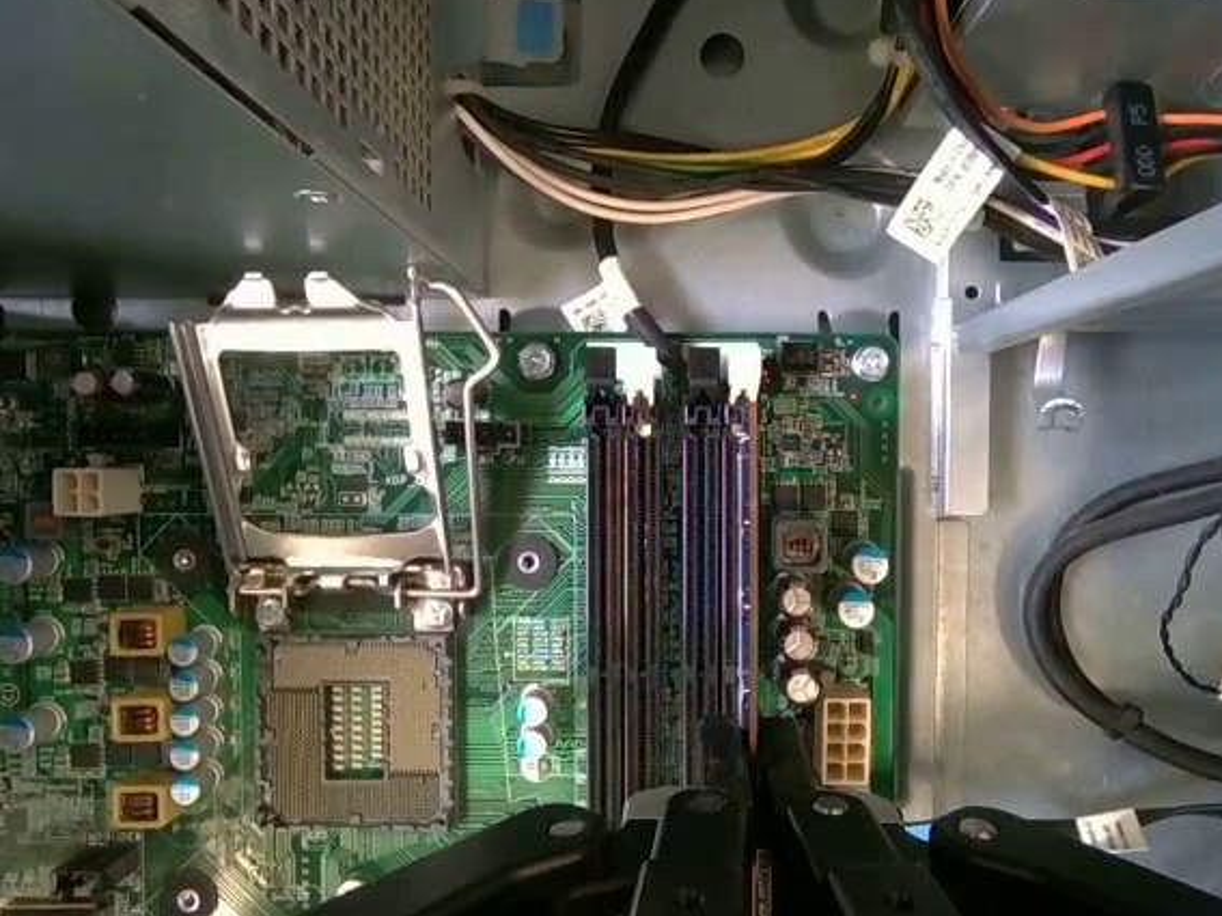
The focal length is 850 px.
If the robot grabbed at the view's centre and missed the open processor socket, on which side of the open processor socket did that attempt land, left or right? right
Name the side of the ram where the open processor socket is, left or right. left
